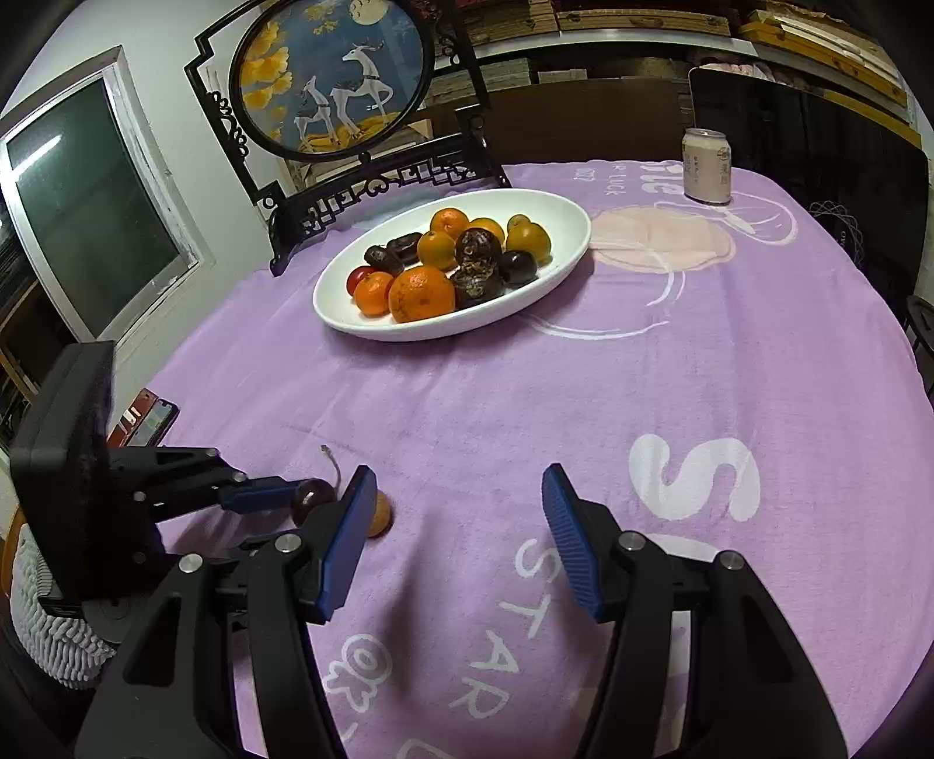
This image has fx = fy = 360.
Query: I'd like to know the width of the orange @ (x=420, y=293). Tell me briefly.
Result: 4.4 centimeters or so.
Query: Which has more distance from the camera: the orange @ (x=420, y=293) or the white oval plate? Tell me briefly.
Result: That would be the white oval plate.
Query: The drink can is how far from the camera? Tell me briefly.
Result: I'd estimate 27.5 centimeters.
